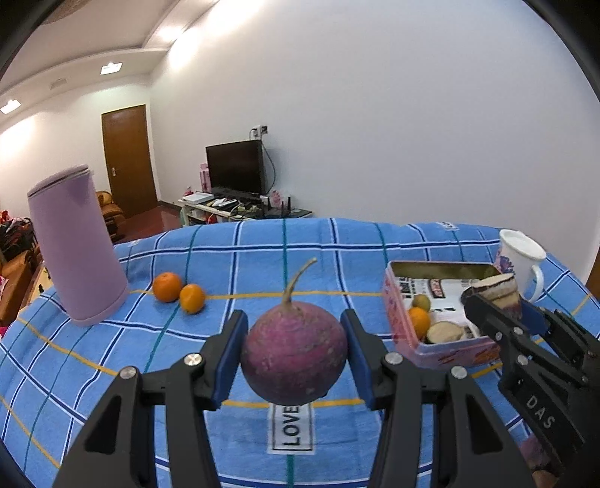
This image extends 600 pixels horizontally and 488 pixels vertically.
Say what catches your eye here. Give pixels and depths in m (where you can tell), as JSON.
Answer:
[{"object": "round purple radish", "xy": [294, 353], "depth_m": 0.081}, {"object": "tall lilac canister", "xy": [76, 247]}, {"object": "tin", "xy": [397, 326], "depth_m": 0.225}]

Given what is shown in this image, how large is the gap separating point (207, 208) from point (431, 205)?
1726 mm

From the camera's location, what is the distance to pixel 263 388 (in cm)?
8.3

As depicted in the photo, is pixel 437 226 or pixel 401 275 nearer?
pixel 401 275

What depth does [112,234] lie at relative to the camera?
8.003ft

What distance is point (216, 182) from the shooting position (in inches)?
81.66

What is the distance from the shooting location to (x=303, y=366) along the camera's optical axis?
0.08 m

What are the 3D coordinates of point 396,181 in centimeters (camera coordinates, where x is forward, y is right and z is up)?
(117.1, 59.2, 43.4)

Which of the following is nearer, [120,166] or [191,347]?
[191,347]

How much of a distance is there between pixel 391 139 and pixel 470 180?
0.49m

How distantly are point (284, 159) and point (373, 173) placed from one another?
710mm

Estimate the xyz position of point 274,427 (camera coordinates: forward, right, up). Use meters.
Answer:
(0.151, -0.016, -0.141)

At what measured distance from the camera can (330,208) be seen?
5.083 feet

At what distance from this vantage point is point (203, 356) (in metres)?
0.08

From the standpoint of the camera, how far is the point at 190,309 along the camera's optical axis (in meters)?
0.27

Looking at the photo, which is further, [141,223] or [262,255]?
[141,223]

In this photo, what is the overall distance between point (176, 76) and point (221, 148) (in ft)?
6.01

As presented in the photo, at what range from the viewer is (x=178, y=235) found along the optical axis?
0.37 m
